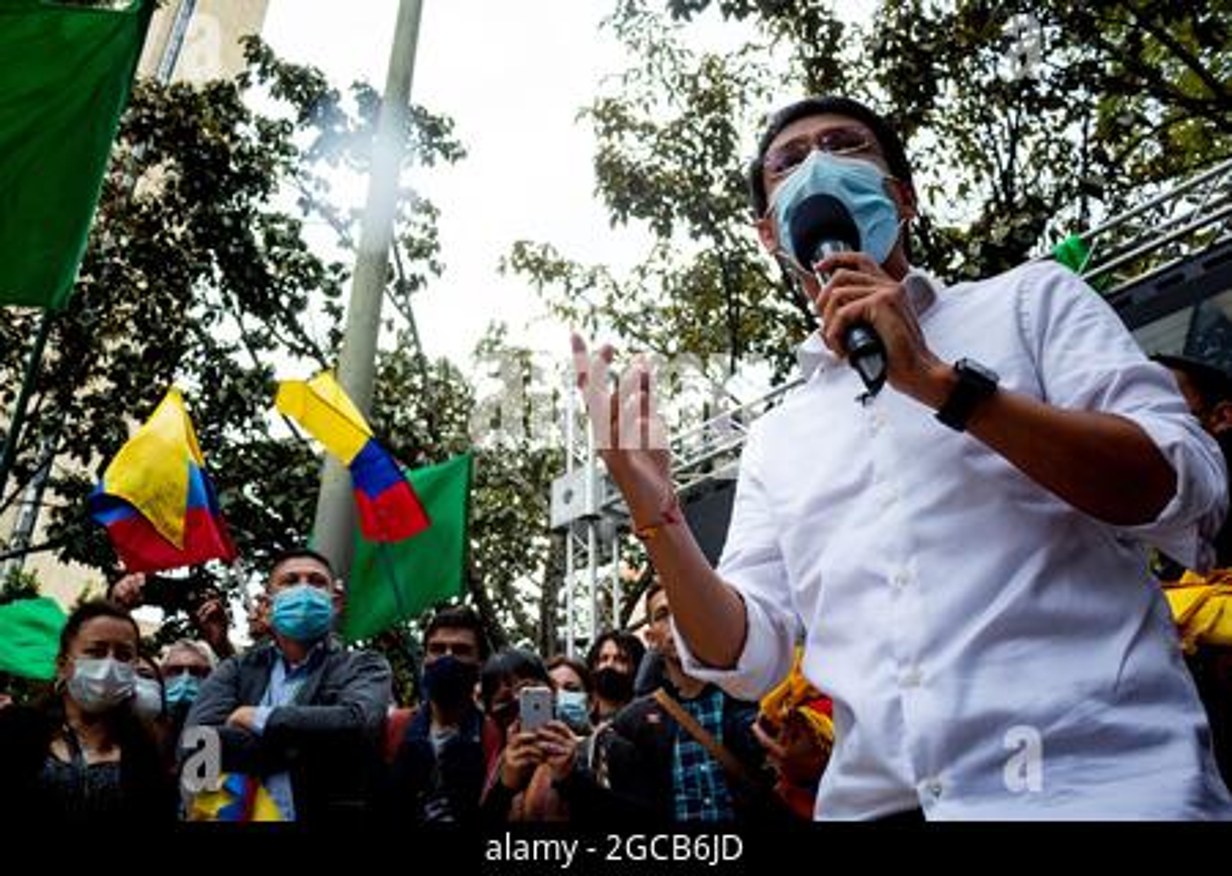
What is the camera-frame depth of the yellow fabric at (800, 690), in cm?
266.4
